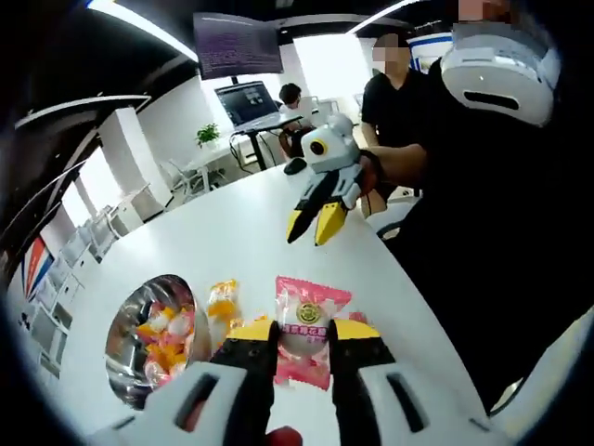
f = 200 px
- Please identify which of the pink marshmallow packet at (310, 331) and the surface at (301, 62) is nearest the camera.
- The pink marshmallow packet at (310, 331) is nearer the lens.
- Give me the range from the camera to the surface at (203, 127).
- About 2.4 m from the camera.
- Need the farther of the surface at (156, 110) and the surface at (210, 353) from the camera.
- The farther one is the surface at (156, 110).
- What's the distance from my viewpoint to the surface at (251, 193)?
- Looks like 0.6 m.
